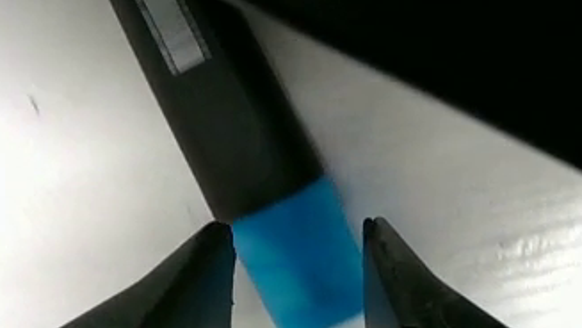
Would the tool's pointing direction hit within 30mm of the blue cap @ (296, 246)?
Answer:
Yep
